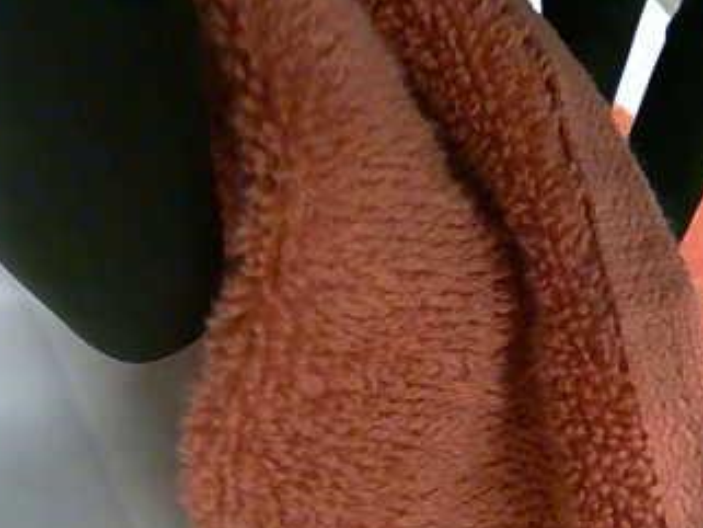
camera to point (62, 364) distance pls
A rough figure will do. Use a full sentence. Point (62, 364) appears at a camera distance of 136 millimeters.
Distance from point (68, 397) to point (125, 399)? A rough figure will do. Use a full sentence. The real-world distance between point (125, 399) and point (68, 397) is approximately 8 millimeters.
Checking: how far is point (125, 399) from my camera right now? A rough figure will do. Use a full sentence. Measured from the camera, point (125, 399) is 137 millimeters away.
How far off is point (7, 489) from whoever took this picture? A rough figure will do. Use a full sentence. In camera coordinates, point (7, 489) has a depth of 120 millimeters.
